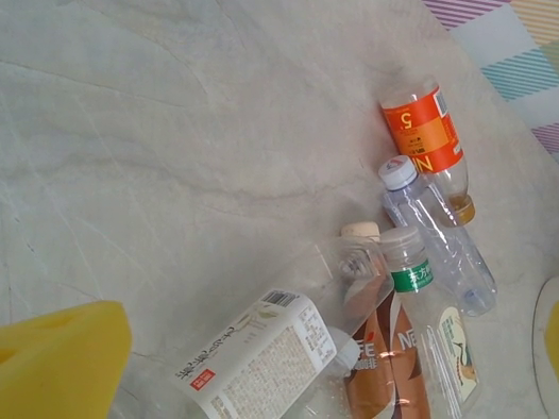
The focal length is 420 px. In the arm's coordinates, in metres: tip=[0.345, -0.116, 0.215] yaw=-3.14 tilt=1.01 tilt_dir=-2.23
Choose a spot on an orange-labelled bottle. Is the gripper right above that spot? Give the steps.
Orange-labelled bottle: at (427, 133)
Where the gripper would land: (84, 299)
Offset right in the picture ≈ 0.251 m
Offset up in the picture ≈ 0.143 m
Picture right, in the arm's axes = (cos(yaw), sin(yaw)) = (cos(-3.14), sin(-3.14)) = (-1.000, -0.002)
Picture up, in the arm's axes = (-sin(yaw), cos(yaw)) = (0.002, -1.000)
Move = offset right × picture right + offset up × picture up = 0.251 × (-1.000, -0.002) + 0.143 × (0.002, -1.000) = (-0.251, -0.144) m
Goal = tip + move = (0.345, -0.116) + (-0.251, -0.144) = (0.094, -0.260) m
Length of the move = √((-0.251)² + (-0.144)²) = 0.289 m
Lined up (within 0.02 m)? 0.289 ≥ 0.02, so no
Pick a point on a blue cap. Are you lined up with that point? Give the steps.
Blue cap: at (399, 172)
Where the gripper would land: (84, 299)
Offset right in the picture ≈ 0.225 m
Offset up in the picture ≈ 0.104 m
Picture right, in the arm's axes = (cos(yaw), sin(yaw)) = (cos(-3.14), sin(-3.14)) = (-1.000, -0.002)
Picture up, in the arm's axes = (-sin(yaw), cos(yaw)) = (0.002, -1.000)
Move = offset right × picture right + offset up × picture up = 0.225 × (-1.000, -0.002) + 0.104 × (0.002, -1.000) = (-0.225, -0.104) m
Goal = tip + move = (0.345, -0.116) + (-0.225, -0.104) = (0.120, -0.220) m
Length of the move = √((-0.225)² + (-0.104)²) = 0.248 m
Lined up (within 0.02 m)? 0.248 ≥ 0.02, so no
